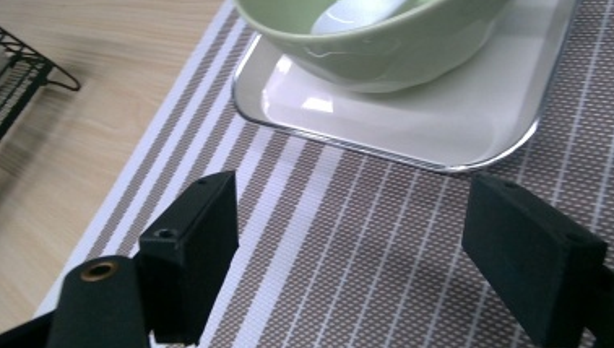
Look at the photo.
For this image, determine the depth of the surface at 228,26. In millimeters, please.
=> Roughly 257 millimeters.
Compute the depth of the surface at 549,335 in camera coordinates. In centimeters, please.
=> I'd say 6.7 centimeters.
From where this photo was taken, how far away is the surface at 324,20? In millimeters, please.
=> 173 millimeters or so.
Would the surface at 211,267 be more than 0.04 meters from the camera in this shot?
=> Yes.
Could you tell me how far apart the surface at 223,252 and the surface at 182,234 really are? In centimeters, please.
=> About 2.2 centimeters.
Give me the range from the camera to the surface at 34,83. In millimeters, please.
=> About 282 millimeters.
